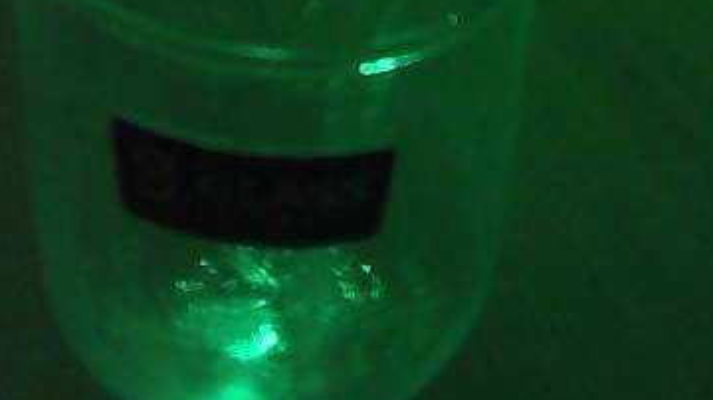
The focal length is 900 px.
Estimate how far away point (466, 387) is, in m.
0.294
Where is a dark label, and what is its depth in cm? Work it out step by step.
Location: (248, 183)
Edge pixels: (118, 177), (388, 205)
Size in pixels = √((388 − 118)² + (205 − 177)²) = 271 px
True size ≈ 2.9 cm
Depth = focal length × true size / size in pixels = 900 × 2.9 / 271 = 9.6 cm
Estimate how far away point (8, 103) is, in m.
0.329
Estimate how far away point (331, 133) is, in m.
0.090
